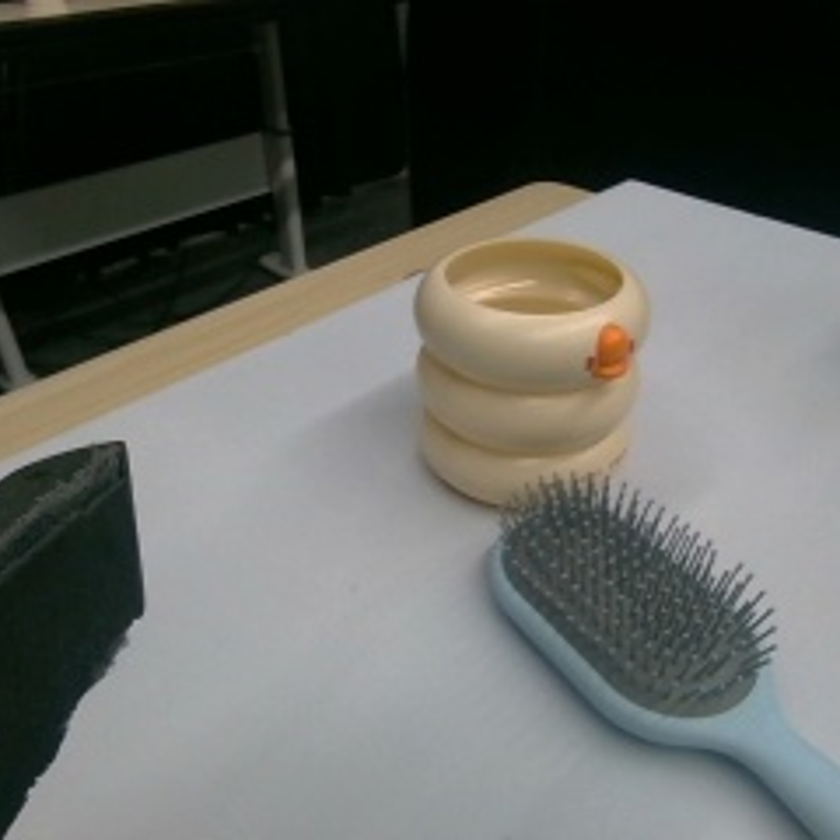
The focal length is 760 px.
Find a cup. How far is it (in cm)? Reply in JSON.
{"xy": [530, 365], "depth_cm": 30.4}
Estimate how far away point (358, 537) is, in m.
0.34
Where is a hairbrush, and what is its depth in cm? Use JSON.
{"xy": [645, 631], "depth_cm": 26.8}
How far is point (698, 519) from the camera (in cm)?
35.3
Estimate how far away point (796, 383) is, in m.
0.44
